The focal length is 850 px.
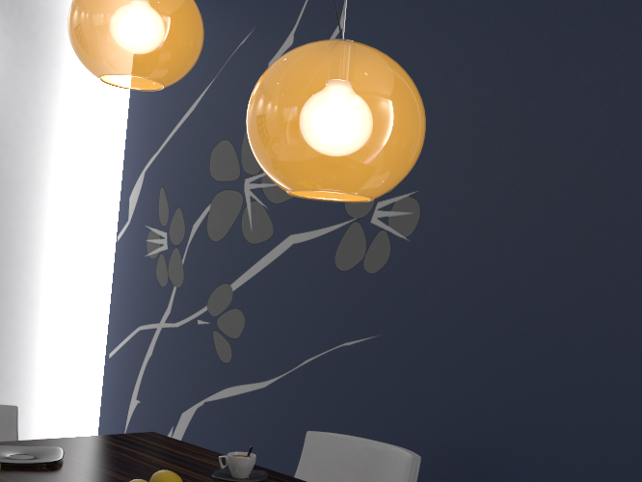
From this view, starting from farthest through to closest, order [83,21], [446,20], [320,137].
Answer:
[446,20], [83,21], [320,137]

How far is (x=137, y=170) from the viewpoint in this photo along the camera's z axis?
207 inches

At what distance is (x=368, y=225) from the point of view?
3.75m

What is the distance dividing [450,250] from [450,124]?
51 centimetres

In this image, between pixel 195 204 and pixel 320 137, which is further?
pixel 195 204

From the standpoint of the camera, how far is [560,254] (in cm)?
303

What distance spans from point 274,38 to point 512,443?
2.38m

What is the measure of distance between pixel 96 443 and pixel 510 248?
5.32ft

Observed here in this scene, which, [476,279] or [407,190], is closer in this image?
[476,279]

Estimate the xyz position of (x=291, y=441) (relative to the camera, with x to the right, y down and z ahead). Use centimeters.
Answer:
(-14, 94, 398)

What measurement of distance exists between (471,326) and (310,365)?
3.08 feet

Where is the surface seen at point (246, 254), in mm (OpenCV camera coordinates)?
(-380, 71, 4374)

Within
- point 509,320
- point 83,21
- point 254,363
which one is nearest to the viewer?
point 83,21

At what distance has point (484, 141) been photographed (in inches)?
131

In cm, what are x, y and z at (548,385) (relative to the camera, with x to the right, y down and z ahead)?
(81, 51, 302)

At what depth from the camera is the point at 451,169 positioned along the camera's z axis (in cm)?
344

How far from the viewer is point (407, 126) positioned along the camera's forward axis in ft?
5.23

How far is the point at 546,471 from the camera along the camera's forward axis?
9.80ft

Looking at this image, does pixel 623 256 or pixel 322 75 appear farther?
pixel 623 256

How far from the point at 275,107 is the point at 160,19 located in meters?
0.75

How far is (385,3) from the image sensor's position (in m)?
3.81

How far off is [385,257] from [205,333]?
1.33 m

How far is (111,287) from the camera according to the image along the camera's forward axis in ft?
18.6
